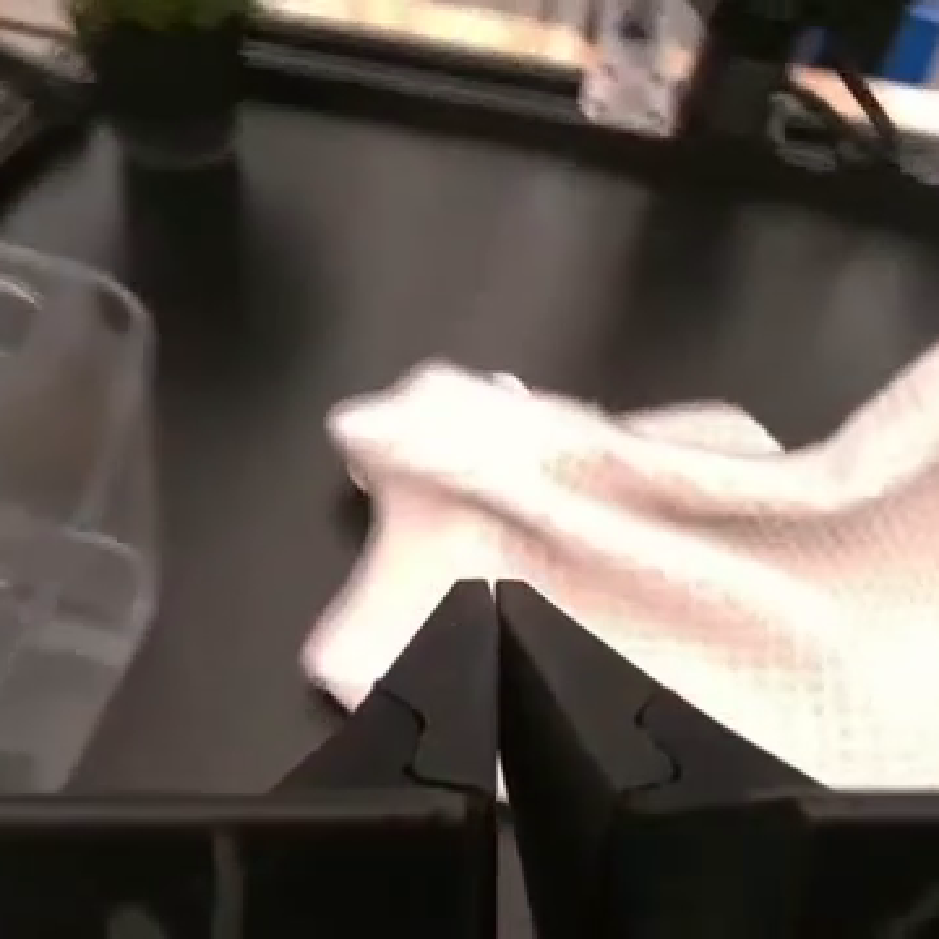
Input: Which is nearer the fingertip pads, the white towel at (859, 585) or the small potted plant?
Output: The white towel.
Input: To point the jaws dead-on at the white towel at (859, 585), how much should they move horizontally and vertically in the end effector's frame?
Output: Right: 5.9 inches; down: 3.3 inches.
